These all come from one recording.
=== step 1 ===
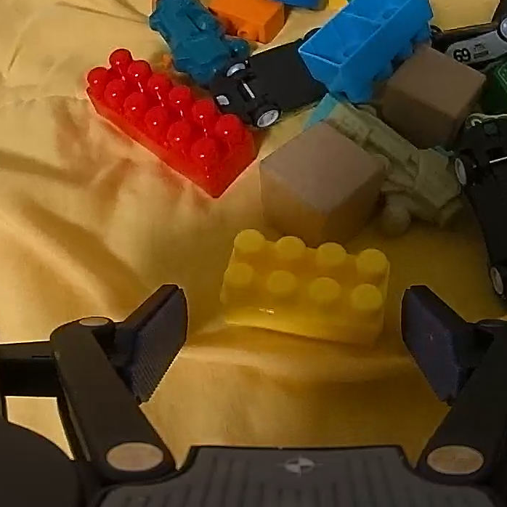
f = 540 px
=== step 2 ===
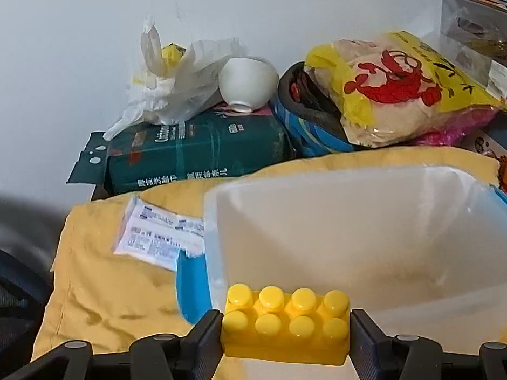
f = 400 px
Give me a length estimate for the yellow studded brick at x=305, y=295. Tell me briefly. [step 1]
I'd put the yellow studded brick at x=305, y=295 at 0.048 meters.

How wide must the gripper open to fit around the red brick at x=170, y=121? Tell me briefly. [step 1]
Approximately 0.027 meters.

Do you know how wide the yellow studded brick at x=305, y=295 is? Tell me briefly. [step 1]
Around 0.027 meters, I'd say.

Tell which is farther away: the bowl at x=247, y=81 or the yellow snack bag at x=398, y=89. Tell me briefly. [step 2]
It's the bowl.

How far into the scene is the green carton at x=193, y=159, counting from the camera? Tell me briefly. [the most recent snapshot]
Around 0.563 meters.

